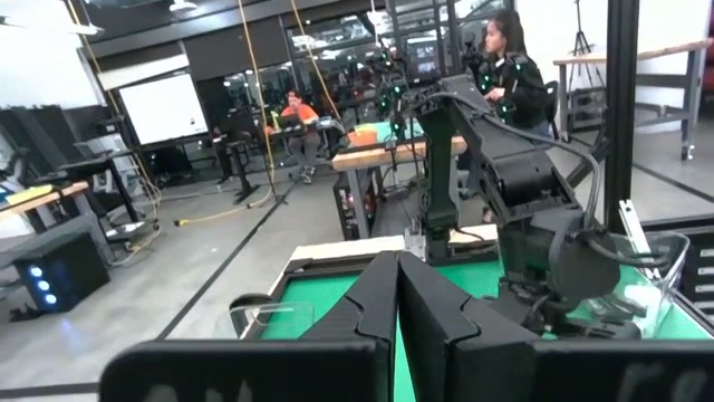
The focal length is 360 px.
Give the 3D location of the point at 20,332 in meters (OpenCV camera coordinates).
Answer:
(-2.380, 0.893, 2.505)

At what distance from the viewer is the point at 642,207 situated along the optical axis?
2.542 meters

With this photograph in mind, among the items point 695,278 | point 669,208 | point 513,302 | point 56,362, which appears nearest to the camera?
point 513,302

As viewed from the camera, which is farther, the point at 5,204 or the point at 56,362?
the point at 5,204

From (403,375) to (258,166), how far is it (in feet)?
16.797

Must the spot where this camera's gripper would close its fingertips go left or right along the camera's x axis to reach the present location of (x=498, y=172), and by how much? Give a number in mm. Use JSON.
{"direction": "right", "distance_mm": 137}

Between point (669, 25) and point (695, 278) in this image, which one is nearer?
point (695, 278)

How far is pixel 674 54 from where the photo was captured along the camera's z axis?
3.017 m

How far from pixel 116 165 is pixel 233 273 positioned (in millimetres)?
2446

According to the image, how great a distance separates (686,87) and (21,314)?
18.724 ft

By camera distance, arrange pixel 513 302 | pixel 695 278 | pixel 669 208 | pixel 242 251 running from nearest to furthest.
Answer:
pixel 513 302 < pixel 695 278 < pixel 669 208 < pixel 242 251

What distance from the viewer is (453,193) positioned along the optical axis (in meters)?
0.756

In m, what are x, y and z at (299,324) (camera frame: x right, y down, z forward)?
(-0.119, 0.233, 0.702)

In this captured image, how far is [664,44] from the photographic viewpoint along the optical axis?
3.276 metres

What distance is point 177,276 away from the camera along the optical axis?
9.539 feet

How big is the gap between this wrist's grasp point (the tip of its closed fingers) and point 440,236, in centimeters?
71.5

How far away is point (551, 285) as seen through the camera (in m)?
0.334

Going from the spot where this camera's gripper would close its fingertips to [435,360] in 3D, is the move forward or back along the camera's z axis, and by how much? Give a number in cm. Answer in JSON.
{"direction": "back", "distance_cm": 4.2}

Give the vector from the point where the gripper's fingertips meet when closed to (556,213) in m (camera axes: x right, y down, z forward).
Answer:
(0.178, -0.010, 0.236)

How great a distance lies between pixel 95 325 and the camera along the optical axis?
241.9 centimetres

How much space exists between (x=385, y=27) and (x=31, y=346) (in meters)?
4.797

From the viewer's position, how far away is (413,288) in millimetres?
81

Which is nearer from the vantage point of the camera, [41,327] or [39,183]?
[41,327]

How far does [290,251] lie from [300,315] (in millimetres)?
2286

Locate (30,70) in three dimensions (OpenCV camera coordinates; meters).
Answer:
(-3.569, -1.443, 3.868)

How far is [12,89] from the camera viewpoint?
3.679m

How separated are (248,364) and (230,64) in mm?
5539
